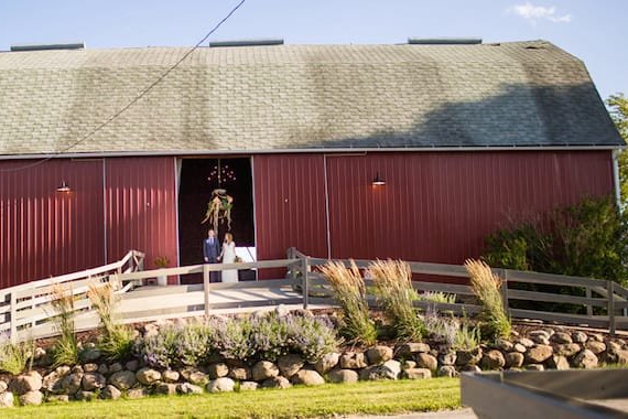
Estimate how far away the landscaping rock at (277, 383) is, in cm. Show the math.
Edge pixels: (261, 384), (291, 384)
True size ~ 37.8 cm
Size in the image = 291 - 261 = 30 px
Focal length ~ 670 px
Depth = focal length * true size / size in the image = 670 * 37.8 / 30 = 844.2 cm
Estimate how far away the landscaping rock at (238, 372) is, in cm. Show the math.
Edge pixels: (228, 374), (251, 375)
True size ~ 29.8 cm
Size in the image = sqrt((251 - 228)**2 + (375 - 374)**2) = 23 px
Depth = focal length * true size / size in the image = 670 * 29.8 / 23 = 868.1 cm
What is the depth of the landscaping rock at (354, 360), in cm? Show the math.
Edge pixels: (339, 363), (367, 363)
True size ~ 36.4 cm
Size in the image = 367 - 339 = 28 px
Depth = focal length * true size / size in the image = 670 * 36.4 / 28 = 871.0 cm
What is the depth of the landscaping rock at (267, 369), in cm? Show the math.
Edge pixels: (251, 371), (279, 371)
True size ~ 36.0 cm
Size in the image = 279 - 251 = 28 px
Depth = focal length * true size / size in the image = 670 * 36.0 / 28 = 861.4 cm
